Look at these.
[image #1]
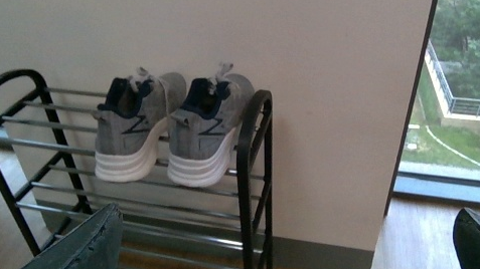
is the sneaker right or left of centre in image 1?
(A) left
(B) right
(A) left
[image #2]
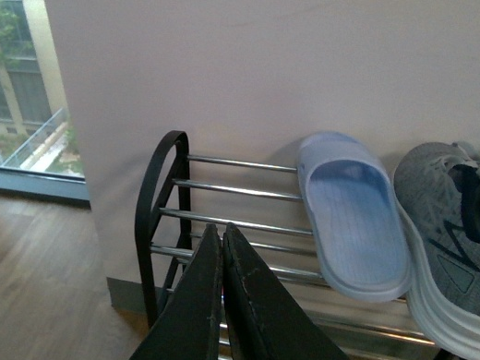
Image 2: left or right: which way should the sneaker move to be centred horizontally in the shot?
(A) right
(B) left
(B) left
